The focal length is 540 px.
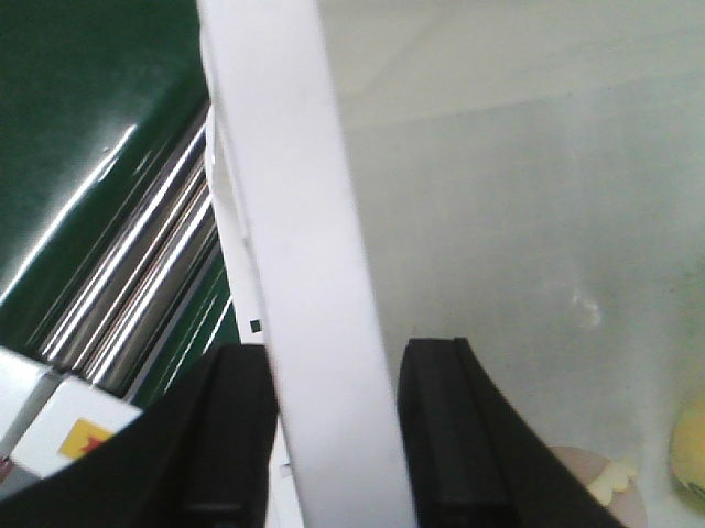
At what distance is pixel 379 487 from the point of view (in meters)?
0.077

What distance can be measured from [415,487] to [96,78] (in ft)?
1.683

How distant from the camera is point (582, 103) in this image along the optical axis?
0.331m

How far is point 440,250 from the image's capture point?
317 mm

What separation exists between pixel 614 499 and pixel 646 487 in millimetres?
50

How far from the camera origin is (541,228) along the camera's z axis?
0.329m

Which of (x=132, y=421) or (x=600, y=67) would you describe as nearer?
(x=132, y=421)

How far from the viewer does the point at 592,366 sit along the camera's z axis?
1.074 ft

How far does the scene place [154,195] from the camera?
1.447 feet

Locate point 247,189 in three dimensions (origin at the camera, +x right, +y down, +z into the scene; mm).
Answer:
(-13, -8, 81)

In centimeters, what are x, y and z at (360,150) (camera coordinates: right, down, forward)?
(1.4, -5.2, 30.9)

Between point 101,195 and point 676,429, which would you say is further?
point 101,195

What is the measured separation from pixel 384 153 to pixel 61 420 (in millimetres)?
267

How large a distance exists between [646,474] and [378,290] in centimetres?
19.0

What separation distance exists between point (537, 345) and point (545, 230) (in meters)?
0.070

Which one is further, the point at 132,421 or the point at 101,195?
the point at 101,195

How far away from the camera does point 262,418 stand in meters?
0.091

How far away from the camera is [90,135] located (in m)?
0.478

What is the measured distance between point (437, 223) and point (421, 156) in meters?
0.040

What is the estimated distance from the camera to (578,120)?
33.1 cm

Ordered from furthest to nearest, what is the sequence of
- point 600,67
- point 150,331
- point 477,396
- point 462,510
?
point 150,331, point 600,67, point 477,396, point 462,510

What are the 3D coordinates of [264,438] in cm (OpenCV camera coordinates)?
(-1.2, 3.3, 9.1)

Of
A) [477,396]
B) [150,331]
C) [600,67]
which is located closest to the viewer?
[477,396]
